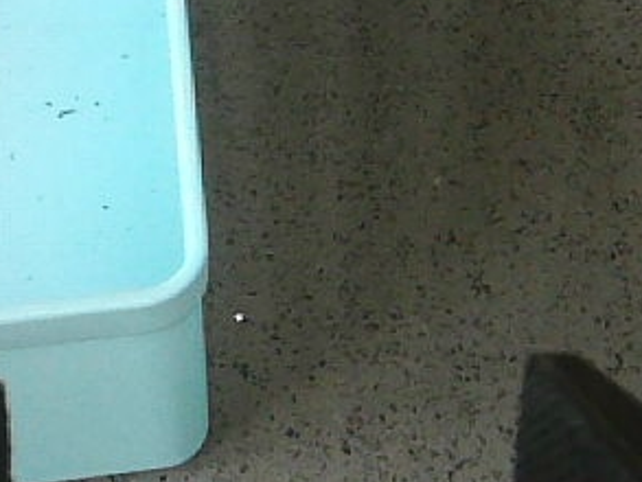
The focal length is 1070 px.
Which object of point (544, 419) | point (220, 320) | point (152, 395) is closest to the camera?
point (544, 419)

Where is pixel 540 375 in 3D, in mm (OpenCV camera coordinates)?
(22, 14, 111)

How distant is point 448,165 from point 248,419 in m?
0.12

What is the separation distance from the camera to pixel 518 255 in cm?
35.8

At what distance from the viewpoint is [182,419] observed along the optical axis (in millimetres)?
285

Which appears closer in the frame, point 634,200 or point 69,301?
point 69,301

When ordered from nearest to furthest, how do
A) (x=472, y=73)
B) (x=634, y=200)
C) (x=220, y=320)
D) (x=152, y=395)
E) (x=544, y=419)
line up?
(x=544, y=419) → (x=152, y=395) → (x=220, y=320) → (x=634, y=200) → (x=472, y=73)

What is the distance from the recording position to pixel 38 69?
0.41 meters

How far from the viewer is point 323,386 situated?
0.33 m

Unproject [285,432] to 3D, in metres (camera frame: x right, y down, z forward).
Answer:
(-0.010, 0.057, 0.324)

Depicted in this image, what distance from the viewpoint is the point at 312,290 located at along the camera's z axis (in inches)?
13.87

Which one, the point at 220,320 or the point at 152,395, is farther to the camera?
the point at 220,320

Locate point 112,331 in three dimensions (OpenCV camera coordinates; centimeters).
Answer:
(-4.5, 2.0, 23.4)

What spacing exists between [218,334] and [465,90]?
0.445ft

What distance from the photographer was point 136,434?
28.6 centimetres

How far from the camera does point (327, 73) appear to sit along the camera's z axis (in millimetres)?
409

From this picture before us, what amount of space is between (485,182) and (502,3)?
93 millimetres

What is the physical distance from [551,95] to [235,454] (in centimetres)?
17.9

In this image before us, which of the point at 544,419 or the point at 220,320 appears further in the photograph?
the point at 220,320

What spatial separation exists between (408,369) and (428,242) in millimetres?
48

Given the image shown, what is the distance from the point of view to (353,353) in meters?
0.34

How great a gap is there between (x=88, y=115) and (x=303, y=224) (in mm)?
93

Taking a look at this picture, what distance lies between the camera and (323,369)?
33.5 centimetres
